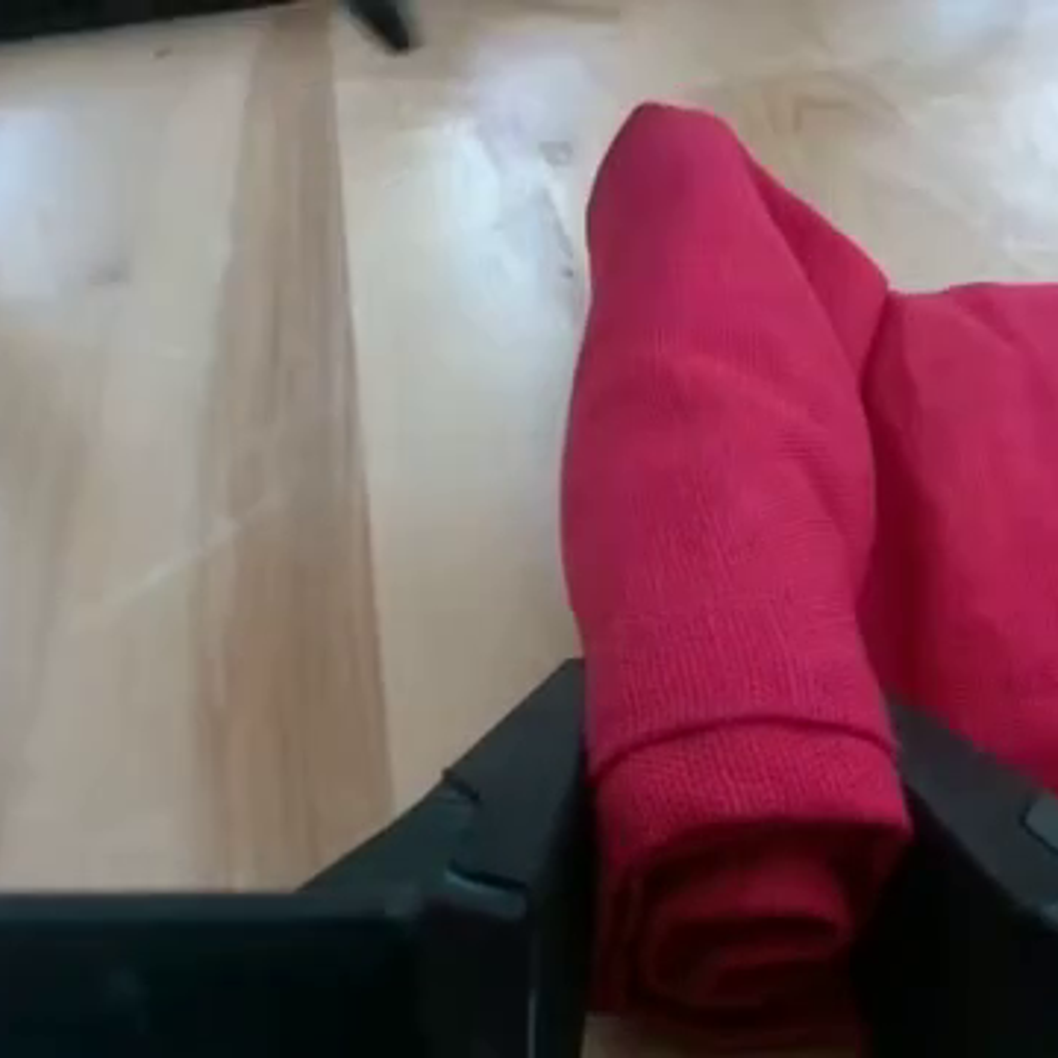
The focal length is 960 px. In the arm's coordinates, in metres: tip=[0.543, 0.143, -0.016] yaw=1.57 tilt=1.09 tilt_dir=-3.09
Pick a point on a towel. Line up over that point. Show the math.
Towel: at (833, 445)
Spot straight below the gripper: (716, 692)
Error right in the image ≈ 0.013 m
Error up in the image ≈ 0.013 m
Image right, in the arm's axes = (cos(yaw), sin(yaw)) = (cos(1.57), sin(1.57)) = (0.001, 1.000)
Image up, in the arm's axes = (-sin(yaw), cos(yaw)) = (-1.000, 0.001)
Move = error right × image right + error up × image up = 0.013 × (0.001, 1.000) + 0.013 × (-1.000, 0.001) = (-0.013, 0.013) m
Goal = tip + move = (0.543, 0.143) + (-0.013, 0.013) = (0.530, 0.156) m
Distance to move = √((-0.013)² + 0.013²) = 0.018 m
Lined up already (within 0.02 m)? 0.018 < 0.02, so yes
